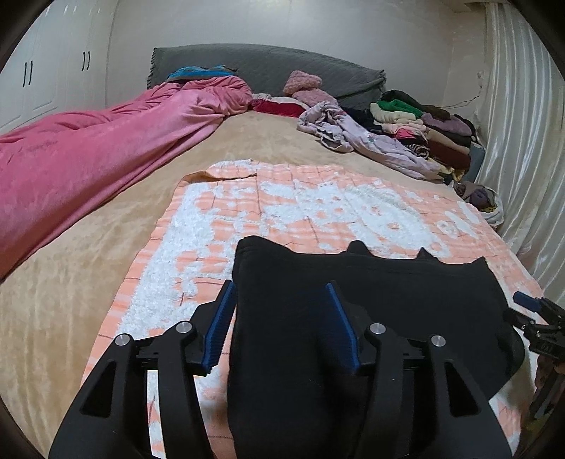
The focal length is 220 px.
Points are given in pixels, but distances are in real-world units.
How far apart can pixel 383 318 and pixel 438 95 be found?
107.40 inches

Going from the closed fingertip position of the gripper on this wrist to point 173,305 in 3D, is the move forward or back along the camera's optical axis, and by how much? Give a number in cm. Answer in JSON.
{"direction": "forward", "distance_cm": 5.5}

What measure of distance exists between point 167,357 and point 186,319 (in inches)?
5.43

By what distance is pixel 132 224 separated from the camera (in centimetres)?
27.6

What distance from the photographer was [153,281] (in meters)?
0.20

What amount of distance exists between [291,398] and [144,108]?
1177 mm

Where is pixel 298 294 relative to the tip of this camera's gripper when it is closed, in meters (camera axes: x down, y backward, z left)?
(0.022, -0.061, -0.017)

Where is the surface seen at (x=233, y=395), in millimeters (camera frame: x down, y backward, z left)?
(113, -117, 33)

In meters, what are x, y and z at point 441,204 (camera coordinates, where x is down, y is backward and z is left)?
(-0.087, -0.535, -0.498)

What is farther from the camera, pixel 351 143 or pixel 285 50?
pixel 285 50

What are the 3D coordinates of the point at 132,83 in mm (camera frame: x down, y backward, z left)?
(-1544, -1436, 1540)

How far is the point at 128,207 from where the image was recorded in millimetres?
313

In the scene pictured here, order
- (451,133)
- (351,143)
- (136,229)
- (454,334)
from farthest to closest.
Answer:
(451,133) > (351,143) > (136,229) > (454,334)

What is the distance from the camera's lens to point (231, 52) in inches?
53.28

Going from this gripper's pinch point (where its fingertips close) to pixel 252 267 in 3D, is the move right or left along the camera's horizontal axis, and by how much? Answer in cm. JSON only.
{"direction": "left", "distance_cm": 2.6}

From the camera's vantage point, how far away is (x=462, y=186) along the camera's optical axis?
4.000 ft

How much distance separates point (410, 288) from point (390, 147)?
0.84 metres

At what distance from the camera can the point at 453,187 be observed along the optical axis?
1266mm

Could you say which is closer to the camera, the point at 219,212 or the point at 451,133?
the point at 219,212

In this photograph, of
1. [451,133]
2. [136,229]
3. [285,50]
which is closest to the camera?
[136,229]

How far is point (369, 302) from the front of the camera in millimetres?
198

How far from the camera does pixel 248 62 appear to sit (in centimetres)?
140.7

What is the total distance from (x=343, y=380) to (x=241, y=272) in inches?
5.05

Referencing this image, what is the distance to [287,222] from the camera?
0.33m

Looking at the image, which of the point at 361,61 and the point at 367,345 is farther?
the point at 361,61

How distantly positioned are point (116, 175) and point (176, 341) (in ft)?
1.42

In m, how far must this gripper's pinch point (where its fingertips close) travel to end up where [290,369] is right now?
0.07
